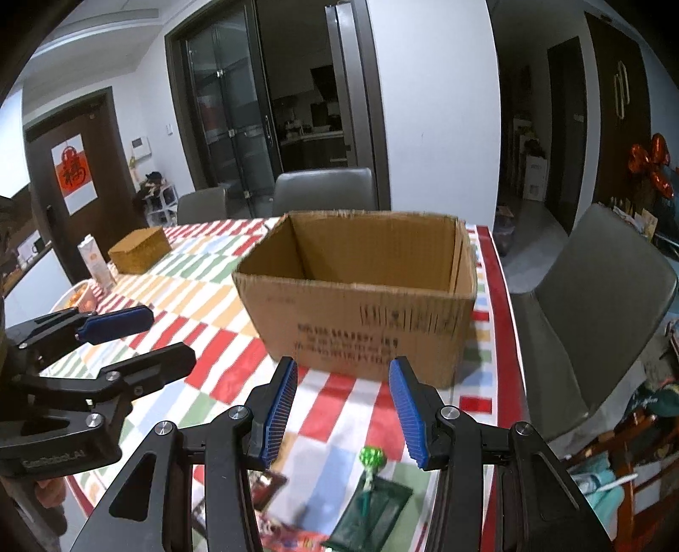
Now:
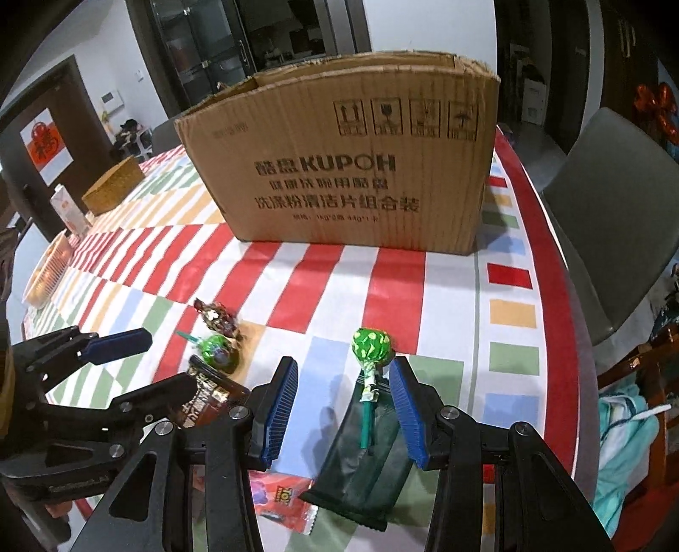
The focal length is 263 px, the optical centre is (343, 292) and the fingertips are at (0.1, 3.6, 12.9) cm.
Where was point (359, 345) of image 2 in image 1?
[363, 456]
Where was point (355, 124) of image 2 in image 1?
[373, 319]
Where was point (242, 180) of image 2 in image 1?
[285, 330]
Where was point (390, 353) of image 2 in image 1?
[384, 461]
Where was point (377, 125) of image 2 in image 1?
[388, 322]
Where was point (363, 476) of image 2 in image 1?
[361, 533]
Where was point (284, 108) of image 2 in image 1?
[324, 300]
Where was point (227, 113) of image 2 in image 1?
[280, 289]
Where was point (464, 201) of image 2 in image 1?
[443, 363]
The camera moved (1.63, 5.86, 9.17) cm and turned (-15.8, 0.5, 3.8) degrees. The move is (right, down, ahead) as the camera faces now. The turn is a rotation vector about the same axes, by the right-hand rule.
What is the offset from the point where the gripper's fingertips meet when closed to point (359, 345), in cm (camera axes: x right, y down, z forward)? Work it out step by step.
Match in image 1: (363, 456)
Lens distortion: too large to triangulate
Depth ≈ 15.6 cm
Right of the camera = (x − centre x) × depth ÷ focal length = (359 − 343) × 15.6 ÷ 263 = 0.9 cm
Down from the camera = (y − centre y) × depth ÷ focal length = (345 − 292) × 15.6 ÷ 263 = 3.1 cm
Offset = (right, down, depth) − fingertips = (0.9, 3.1, 15.6) − (0.1, 3.6, 12.9) = (0.8, -0.5, 2.7) cm
Is that point where the fingertips would close? no
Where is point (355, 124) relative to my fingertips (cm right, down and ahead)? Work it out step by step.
Match in image 1: (373, 319)
Lens distortion: too large to triangulate
Depth ≈ 13.1 cm
Right of the camera ≈ 0.7 cm
Down from the camera ≈ -9.9 cm
Offset = (right, down, depth) − fingertips = (0.7, -9.9, 13.1) − (0.1, 3.6, 12.9) = (0.6, -13.5, 0.2) cm
Is that point where the fingertips would close? no
